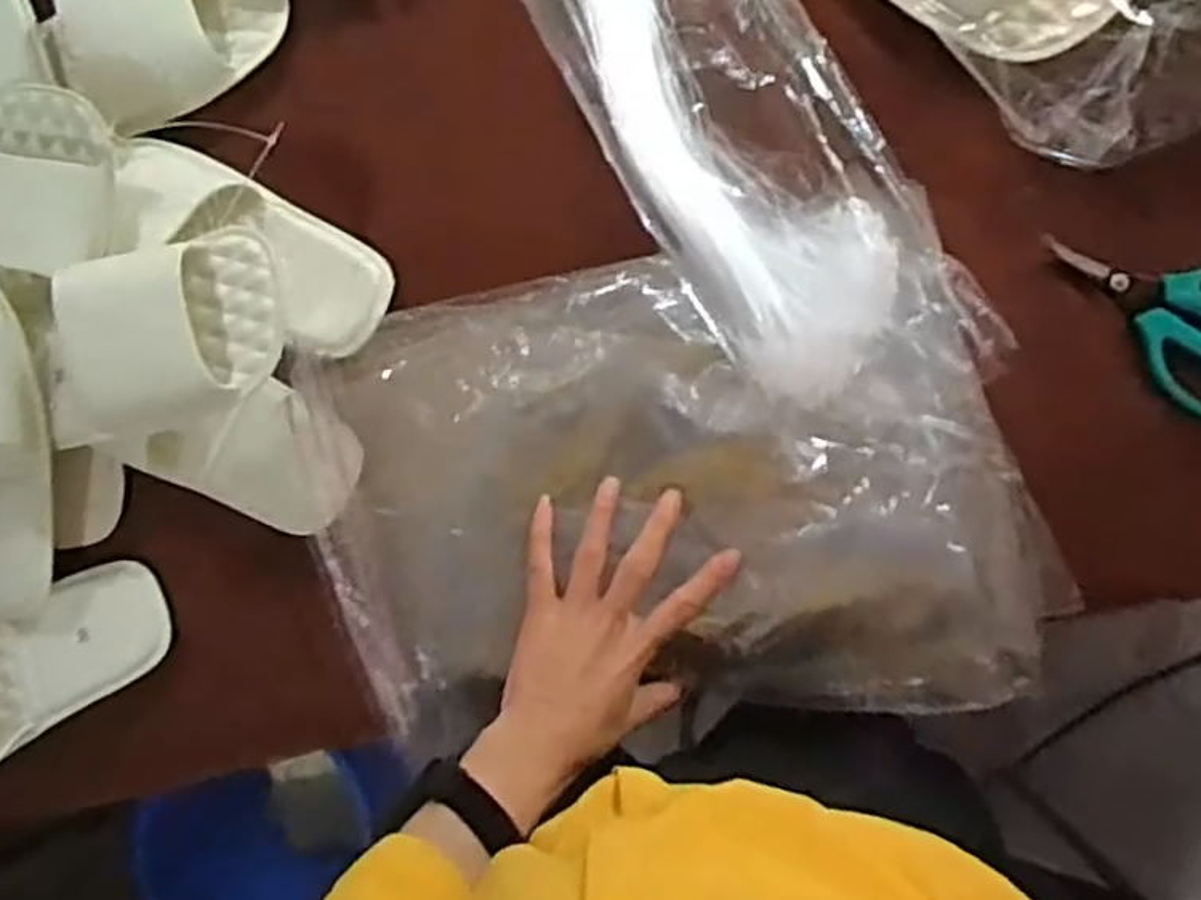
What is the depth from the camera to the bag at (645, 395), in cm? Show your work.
Edges: (316, 541), (1022, 482)
Actual size across the line of sight ≈ 41.3 cm
Size in the image = √((1022 − 316)² + (541 − 482)²) = 708 px
Focal length ≈ 980 px
Depth = focal length × actual size ÷ size in the image = 980 × 41.3 ÷ 708 = 57.2 cm
